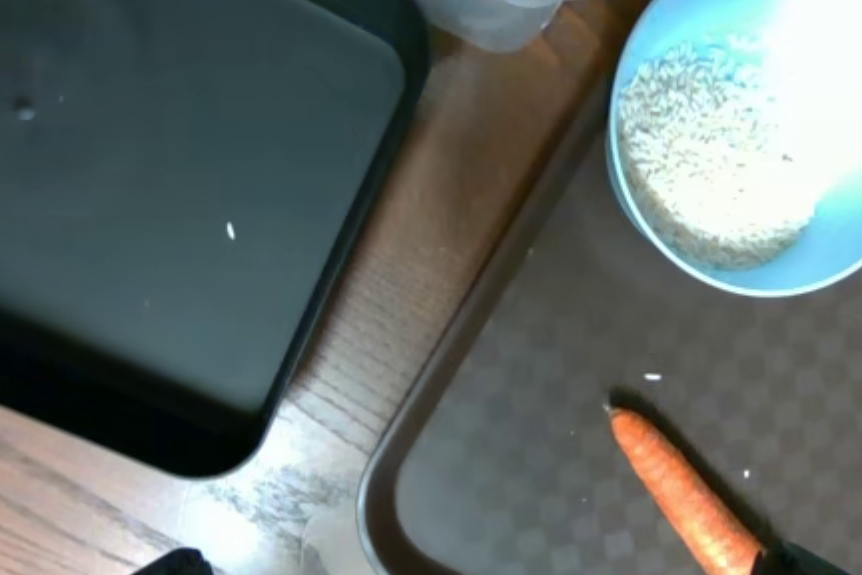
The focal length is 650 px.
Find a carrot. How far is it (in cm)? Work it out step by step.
Location: (725, 548)
Edges: (671, 523), (712, 491)
Span in pixels = sqrt((712 - 671)**2 + (523 - 491)**2) = 52 px
Actual span ~ 2.2 cm
Distance = focal length * actual span / span in pixels = 650 * 2.2 / 52 = 27.5 cm
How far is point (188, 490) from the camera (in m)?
0.272
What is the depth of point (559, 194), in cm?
26.5
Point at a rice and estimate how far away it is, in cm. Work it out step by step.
Location: (725, 192)
Edges: (667, 53), (757, 264)
Span in pixels = sqrt((757 - 667)**2 + (264 - 53)**2) = 229 px
Actual span ~ 9.1 cm
Distance = focal length * actual span / span in pixels = 650 * 9.1 / 229 = 25.8 cm
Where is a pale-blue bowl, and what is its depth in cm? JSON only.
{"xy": [849, 48], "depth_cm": 24.1}
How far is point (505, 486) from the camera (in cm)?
28.1
